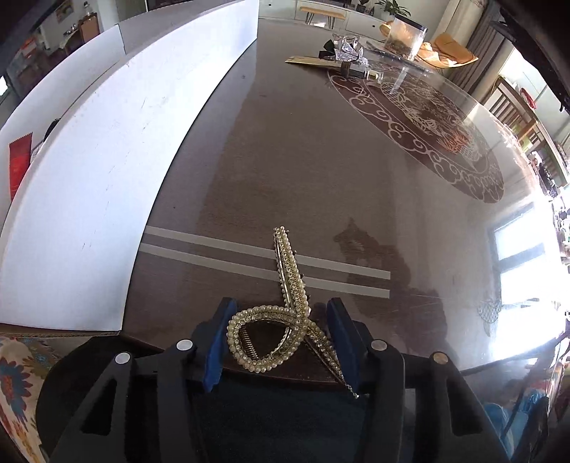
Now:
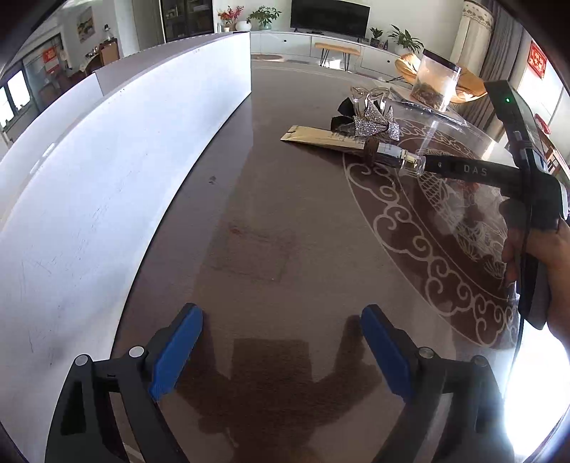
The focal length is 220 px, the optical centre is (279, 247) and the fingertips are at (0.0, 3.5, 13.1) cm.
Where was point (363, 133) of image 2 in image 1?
[341, 59]
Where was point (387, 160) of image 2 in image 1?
[357, 74]
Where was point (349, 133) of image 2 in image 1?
[331, 59]
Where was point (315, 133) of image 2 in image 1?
[307, 59]
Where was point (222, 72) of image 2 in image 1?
[239, 21]
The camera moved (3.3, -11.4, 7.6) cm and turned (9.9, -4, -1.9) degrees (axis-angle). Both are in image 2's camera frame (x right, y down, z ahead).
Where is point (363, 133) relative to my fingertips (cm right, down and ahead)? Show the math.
In image 1: (341, 59)
Lens distortion: too large to triangulate
Estimated depth: about 17.0 cm
Right of the camera: about 7.7 cm
Down from the camera: about -10.3 cm
Offset = (right, down, depth) - fingertips = (7.7, -10.3, 17.0) - (0.0, 3.5, 13.1) = (7.7, -13.8, 3.9) cm
Between the fingers? no
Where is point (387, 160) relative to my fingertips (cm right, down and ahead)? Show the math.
In image 1: (357, 74)
Lens distortion: too large to triangulate
Estimated depth: about 16.7 cm
Right of the camera: about 9.6 cm
Down from the camera: about -7.7 cm
Offset = (right, down, depth) - fingertips = (9.6, -7.7, 16.7) - (0.0, 3.5, 13.1) = (9.6, -11.2, 3.6) cm
Between the fingers? no
